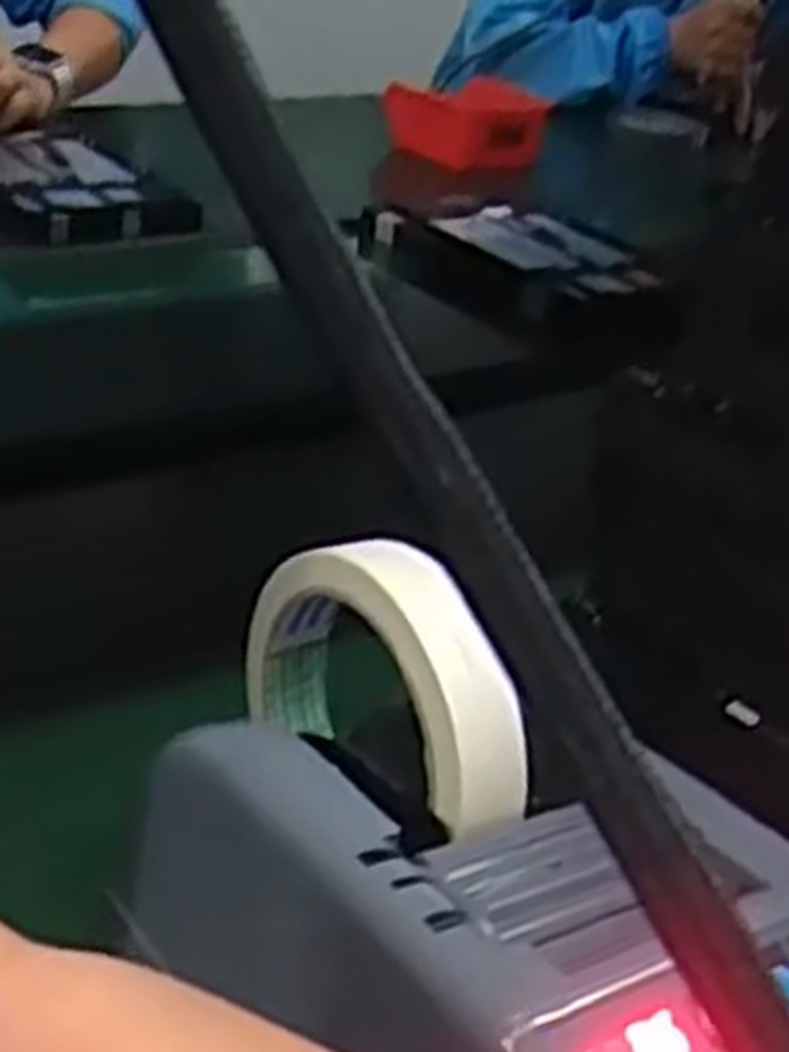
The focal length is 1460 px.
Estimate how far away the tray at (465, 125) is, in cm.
145.2
